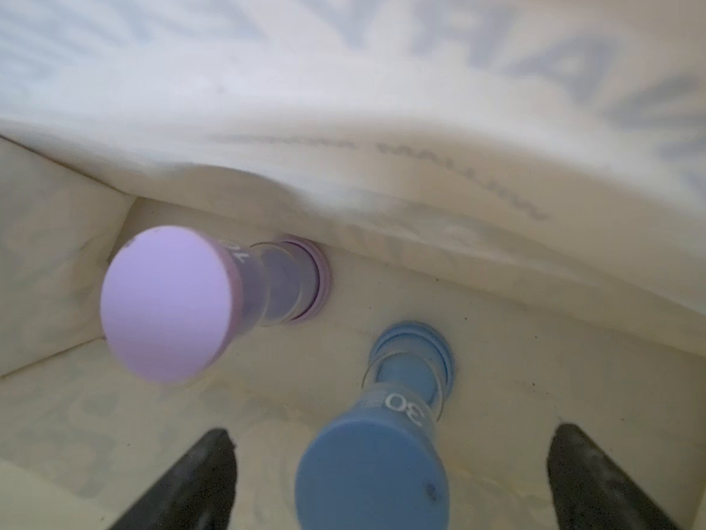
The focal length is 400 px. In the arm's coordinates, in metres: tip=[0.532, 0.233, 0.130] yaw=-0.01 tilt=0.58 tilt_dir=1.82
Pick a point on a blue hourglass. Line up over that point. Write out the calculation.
Blue hourglass: pixel (374, 489)
Spot straight below the gripper: (404, 420)
Offset right in the picture: about -0.008 m
Offset up in the picture: about -0.016 m
Picture right, in the arm's axes = (cos(yaw), sin(yaw)) = (cos(-0.01), sin(-0.01)) = (1.000, -0.010)
Picture up, in the arm's axes = (-sin(yaw), cos(yaw)) = (0.010, 1.000)
Move = offset right * picture right + offset up * picture up = -0.008 * (1.000, -0.010) + (-0.016) * (0.010, 1.000) = (-0.008, -0.016) m
Target = tip + move = (0.532, 0.233) + (-0.008, -0.016) = (0.524, 0.217) m
Length of the move = sqrt((-0.008)^2 + (-0.016)^2) = 0.018 m
Lined up before the move (within 0.02 m)? 0.018 < 0.02, so yes
